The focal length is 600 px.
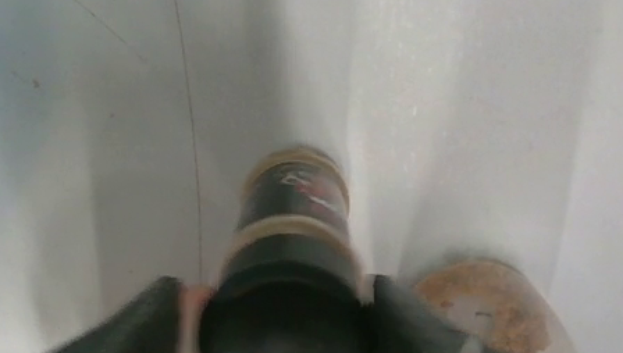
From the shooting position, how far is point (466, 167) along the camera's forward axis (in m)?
0.229

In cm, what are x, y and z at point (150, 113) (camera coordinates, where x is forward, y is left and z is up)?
(21.6, 5.8, 2.3)

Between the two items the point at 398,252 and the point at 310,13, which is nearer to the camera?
the point at 310,13

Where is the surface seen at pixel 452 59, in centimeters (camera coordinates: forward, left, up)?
(21.8, -4.9, 4.1)

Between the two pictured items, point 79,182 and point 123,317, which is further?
point 79,182

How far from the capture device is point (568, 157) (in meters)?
0.231

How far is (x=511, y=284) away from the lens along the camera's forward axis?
0.793 feet

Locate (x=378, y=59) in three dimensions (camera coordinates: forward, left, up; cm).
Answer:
(21.6, -2.3, 4.1)

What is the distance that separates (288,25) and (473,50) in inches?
2.59

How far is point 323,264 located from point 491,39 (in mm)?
129

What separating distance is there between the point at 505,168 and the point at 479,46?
0.047 metres

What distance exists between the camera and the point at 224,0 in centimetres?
20.7

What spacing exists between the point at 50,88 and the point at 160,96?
0.039m

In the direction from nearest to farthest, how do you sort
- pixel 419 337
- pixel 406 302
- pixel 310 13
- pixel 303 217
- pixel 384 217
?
pixel 419 337 → pixel 406 302 → pixel 303 217 → pixel 310 13 → pixel 384 217

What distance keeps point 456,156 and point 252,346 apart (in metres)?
0.134

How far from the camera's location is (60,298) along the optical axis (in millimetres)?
235

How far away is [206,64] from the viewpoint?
213mm

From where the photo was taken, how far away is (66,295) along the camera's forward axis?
0.235 meters

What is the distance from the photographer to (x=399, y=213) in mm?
233

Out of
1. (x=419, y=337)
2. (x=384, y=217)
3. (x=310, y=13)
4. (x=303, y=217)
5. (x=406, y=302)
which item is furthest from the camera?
(x=384, y=217)

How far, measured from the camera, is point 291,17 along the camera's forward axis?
210mm

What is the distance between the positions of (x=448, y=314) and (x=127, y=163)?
0.141 m

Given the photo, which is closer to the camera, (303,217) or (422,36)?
(303,217)
